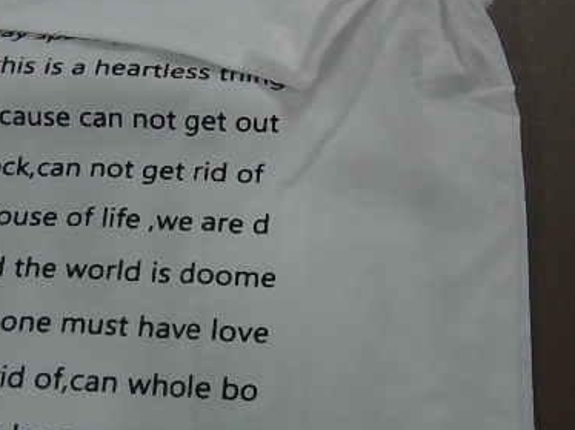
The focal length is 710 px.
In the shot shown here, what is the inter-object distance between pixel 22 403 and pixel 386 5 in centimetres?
22.9

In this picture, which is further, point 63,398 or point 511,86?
point 511,86

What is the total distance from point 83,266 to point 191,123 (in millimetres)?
76

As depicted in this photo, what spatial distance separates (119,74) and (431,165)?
0.142 metres

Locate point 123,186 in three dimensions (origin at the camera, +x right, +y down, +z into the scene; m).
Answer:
(-0.069, -0.012, 0.304)

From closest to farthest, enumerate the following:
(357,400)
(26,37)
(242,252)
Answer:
1. (357,400)
2. (242,252)
3. (26,37)

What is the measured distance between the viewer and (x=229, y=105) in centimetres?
31.0

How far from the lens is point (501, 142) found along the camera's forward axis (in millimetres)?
299

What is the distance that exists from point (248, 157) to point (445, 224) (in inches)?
3.44

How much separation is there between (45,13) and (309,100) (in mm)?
129

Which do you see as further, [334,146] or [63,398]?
[334,146]

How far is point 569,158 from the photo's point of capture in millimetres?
298

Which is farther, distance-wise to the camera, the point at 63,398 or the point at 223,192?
the point at 223,192

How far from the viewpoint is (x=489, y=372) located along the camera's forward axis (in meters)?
0.271

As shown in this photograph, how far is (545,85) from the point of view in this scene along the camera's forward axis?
0.309m

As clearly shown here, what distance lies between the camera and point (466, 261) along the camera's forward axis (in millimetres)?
285

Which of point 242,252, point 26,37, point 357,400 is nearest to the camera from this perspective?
point 357,400

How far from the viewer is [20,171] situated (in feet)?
1.014

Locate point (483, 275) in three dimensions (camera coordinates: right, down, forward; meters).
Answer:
(0.078, 0.024, 0.283)

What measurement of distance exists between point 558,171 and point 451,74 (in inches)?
2.43

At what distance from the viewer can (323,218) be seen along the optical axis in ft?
0.966

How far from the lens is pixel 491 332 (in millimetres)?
275

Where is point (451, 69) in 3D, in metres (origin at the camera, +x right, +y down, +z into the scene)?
(0.071, -0.063, 0.310)
